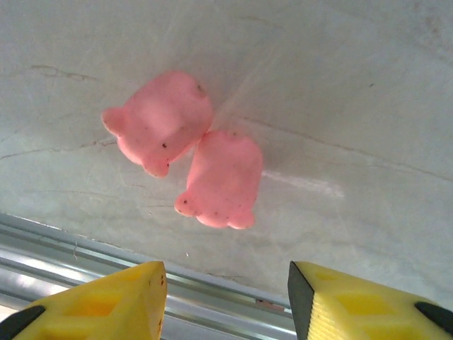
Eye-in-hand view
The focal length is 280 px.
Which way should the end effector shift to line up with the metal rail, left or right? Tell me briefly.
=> Left for the metal rail.
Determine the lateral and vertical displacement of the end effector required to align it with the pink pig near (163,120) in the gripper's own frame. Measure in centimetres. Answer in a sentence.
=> Move the gripper 2.4 centimeters left and 4.4 centimeters up.
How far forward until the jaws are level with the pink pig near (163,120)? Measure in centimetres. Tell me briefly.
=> Roughly 3.1 centimeters.
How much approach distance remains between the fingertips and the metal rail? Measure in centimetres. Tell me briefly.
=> Still 6.4 centimeters.
